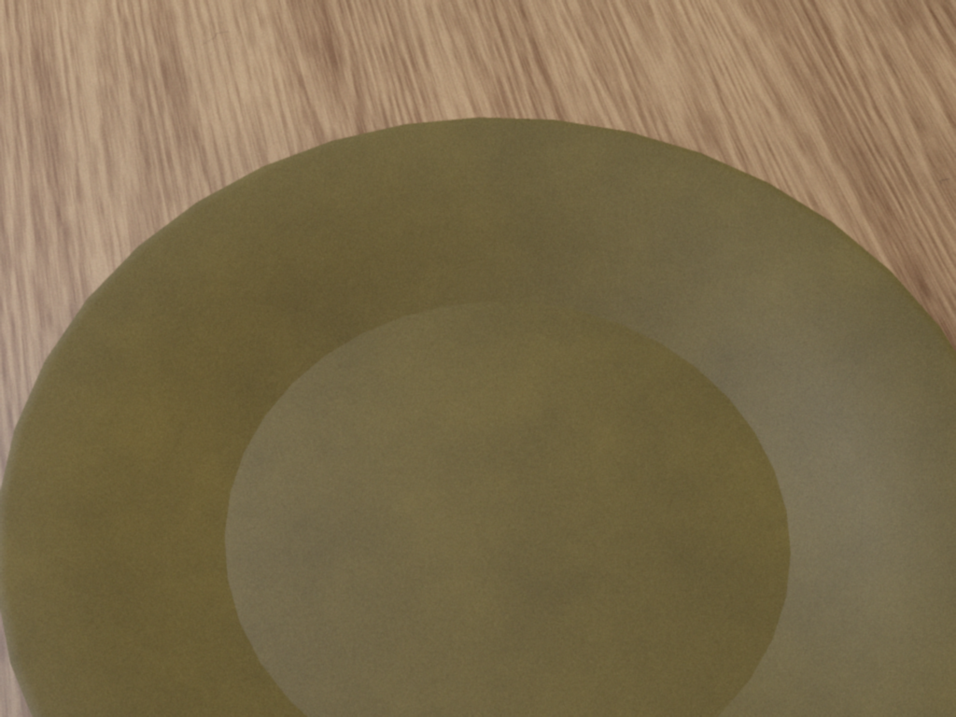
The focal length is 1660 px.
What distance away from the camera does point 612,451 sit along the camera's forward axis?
46.1 centimetres

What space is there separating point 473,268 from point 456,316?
0.017 meters

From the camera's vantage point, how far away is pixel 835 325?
1.553 feet

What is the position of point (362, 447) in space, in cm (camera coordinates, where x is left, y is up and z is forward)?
(3.2, -2.5, 46.1)

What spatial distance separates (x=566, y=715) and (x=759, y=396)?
0.113 metres

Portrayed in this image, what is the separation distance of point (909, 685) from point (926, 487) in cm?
5.9

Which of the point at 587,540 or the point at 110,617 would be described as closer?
the point at 110,617

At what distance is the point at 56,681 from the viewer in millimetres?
397

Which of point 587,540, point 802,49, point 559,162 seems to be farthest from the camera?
point 802,49

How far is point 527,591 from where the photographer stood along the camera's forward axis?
0.435m

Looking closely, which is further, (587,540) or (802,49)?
(802,49)

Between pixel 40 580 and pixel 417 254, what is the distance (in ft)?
0.490

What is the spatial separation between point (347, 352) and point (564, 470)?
0.073 m

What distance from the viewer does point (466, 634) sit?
16.82 inches

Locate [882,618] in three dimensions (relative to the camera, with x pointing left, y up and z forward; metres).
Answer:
(-0.103, -0.066, 0.423)

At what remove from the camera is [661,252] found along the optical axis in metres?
0.494

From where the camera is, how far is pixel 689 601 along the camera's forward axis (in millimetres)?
434

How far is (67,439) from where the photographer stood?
441 millimetres

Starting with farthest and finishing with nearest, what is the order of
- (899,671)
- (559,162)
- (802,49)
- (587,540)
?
(802,49) → (559,162) → (587,540) → (899,671)

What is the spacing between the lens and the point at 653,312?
1.601ft

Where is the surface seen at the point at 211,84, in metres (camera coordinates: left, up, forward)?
(0.088, 0.091, 0.549)

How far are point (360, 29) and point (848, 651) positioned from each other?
27.2 centimetres

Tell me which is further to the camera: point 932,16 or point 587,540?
point 932,16
